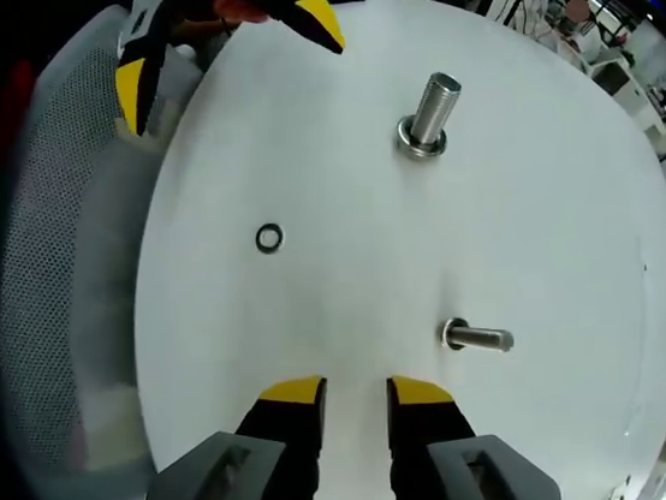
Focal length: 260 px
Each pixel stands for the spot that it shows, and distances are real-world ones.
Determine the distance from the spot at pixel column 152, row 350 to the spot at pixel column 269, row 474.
0.150 metres
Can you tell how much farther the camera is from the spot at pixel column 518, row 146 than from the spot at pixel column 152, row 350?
0.037 metres
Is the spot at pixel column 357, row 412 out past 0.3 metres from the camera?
nope
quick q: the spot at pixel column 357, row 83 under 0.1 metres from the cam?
nope
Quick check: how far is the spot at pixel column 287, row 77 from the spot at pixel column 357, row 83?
0.064 metres
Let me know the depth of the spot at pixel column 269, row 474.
0.044 metres
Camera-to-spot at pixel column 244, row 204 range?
0.163 metres
